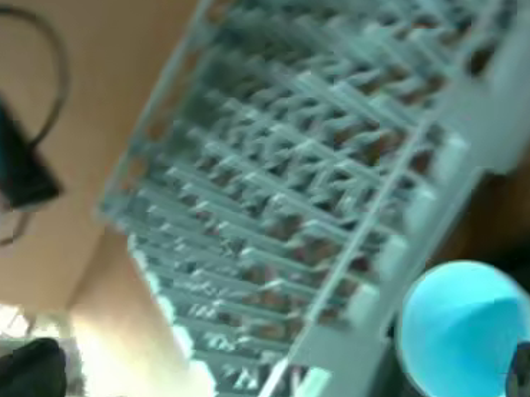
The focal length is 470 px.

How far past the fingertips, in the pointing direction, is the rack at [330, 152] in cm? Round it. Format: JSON {"estimate_cm": 38}
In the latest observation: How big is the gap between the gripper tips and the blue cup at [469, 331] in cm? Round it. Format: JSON {"estimate_cm": 25}
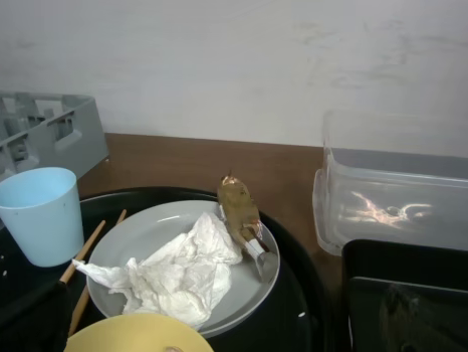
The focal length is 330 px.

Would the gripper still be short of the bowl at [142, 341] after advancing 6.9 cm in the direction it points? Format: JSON {"estimate": true}
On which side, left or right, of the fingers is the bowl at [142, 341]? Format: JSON {"estimate": "left"}
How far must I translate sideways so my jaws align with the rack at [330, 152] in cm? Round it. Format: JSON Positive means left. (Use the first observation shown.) {"left_cm": -4}
